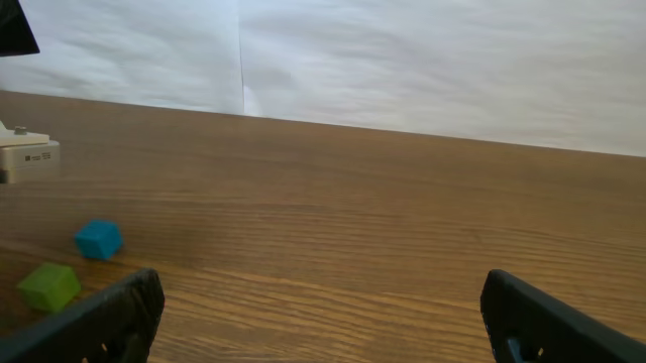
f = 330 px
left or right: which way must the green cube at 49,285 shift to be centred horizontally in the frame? Right
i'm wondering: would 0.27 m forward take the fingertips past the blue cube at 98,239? Yes
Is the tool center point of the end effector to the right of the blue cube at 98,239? Yes
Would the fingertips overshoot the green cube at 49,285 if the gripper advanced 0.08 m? No
